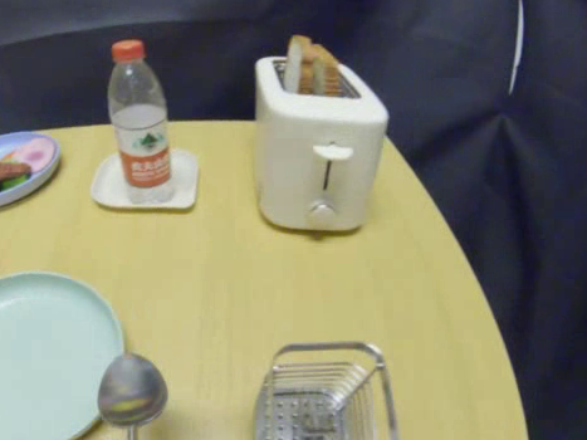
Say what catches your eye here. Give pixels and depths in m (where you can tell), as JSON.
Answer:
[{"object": "metal spoon", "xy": [132, 391]}, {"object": "white toaster", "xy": [318, 146], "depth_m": 0.389}, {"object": "water bottle", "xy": [140, 125]}]

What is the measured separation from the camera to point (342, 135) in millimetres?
384

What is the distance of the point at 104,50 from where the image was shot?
643mm

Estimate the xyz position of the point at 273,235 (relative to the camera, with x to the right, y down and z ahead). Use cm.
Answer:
(-2.3, 2.0, 46.2)

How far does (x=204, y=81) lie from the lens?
724 mm

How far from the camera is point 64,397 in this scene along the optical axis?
0.836ft

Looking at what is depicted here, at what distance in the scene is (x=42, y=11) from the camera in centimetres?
55.9

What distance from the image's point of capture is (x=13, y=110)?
0.664 meters

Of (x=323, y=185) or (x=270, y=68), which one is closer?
(x=323, y=185)

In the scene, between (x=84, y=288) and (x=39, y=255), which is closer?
(x=84, y=288)

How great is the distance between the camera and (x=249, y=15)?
2.150 feet

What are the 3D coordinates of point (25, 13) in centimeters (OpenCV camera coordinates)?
(-43.7, -48.6, 54.9)

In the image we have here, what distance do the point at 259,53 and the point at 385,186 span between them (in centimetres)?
36.9

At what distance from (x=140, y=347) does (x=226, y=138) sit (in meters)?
0.422

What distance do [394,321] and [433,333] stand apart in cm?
4.6

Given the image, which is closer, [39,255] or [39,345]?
[39,345]

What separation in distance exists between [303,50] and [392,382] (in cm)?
38.7

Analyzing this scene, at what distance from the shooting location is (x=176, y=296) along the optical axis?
37.2 cm
